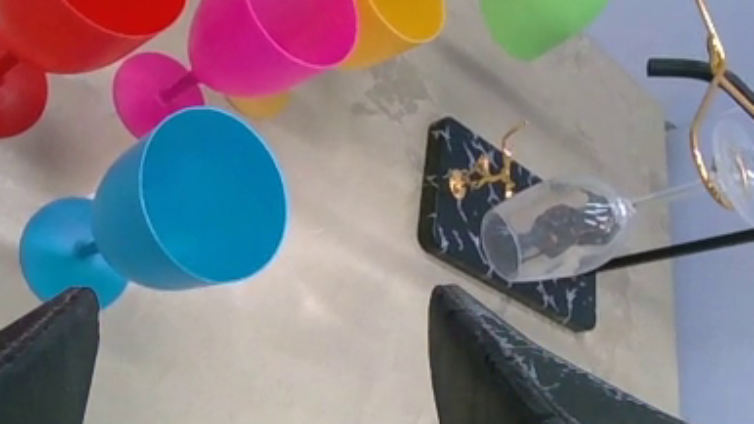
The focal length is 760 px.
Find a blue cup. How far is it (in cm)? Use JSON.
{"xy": [188, 212], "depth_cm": 42.1}
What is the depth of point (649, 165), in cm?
104.6
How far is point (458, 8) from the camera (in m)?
0.839
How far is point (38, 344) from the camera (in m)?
0.112
